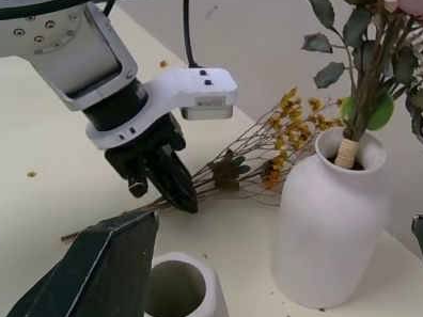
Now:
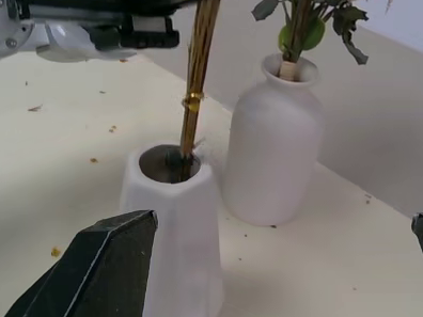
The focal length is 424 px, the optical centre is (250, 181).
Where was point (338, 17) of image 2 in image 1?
[408, 102]
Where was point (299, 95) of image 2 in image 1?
[357, 182]
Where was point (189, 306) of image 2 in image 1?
out of view
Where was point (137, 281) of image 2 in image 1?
on the gripper
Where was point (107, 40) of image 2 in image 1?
moved
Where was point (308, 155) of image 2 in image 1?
[366, 243]
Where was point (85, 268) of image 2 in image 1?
on the gripper
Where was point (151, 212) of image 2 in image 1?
on the gripper
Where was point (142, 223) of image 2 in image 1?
on the gripper
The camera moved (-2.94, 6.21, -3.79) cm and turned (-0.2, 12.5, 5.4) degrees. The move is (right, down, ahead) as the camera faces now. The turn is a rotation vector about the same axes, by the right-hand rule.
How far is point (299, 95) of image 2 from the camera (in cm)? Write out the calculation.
Same point in image 1: (357, 182)
Lens distortion: small
With the camera's turn undone = (357, 182) rotated by (0.2, -12.5, -5.4) degrees = (262, 175)
Shift in y = 175 − 95 = 80 px
Pixels from centre = 175 − 181 = -6 px
Depth = (focal length × move down − pixels from centre × move ahead) ÷ shift = (424 × 6.21 − (-6) × (-3.79)) ÷ 80 = (2633.04 − 22.74) ÷ 80 = 2610.3 ÷ 80 = 32.6 cm
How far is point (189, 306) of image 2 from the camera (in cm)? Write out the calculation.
Same point in image 1: out of view, so can't triangulate
Depth ≈ 27.7 cm
